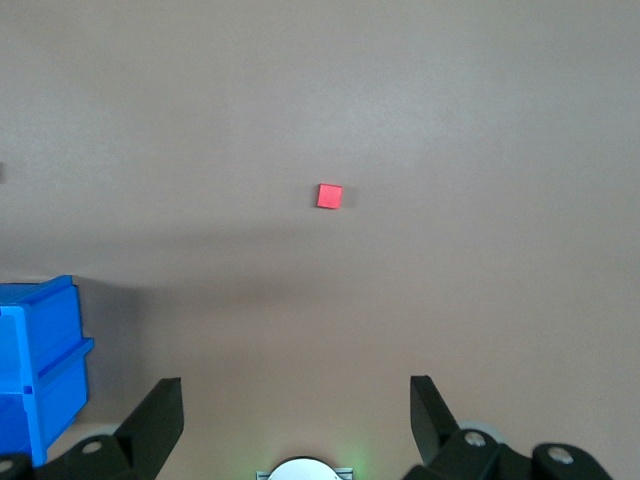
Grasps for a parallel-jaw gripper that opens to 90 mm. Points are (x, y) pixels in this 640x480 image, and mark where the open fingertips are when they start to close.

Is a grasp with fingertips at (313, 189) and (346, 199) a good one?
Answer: Yes

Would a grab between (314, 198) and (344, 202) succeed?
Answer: Yes

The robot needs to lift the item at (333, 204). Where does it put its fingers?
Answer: [[313, 194], [346, 199]]

